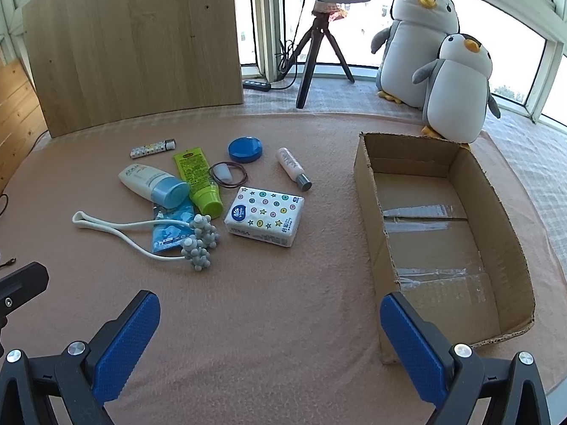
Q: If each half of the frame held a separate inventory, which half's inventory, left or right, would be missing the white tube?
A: right
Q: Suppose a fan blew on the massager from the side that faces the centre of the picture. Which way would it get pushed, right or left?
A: left
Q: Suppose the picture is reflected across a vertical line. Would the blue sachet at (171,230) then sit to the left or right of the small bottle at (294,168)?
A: right
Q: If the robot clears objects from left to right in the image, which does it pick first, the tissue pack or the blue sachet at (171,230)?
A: the blue sachet
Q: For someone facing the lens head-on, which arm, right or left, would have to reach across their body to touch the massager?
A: left
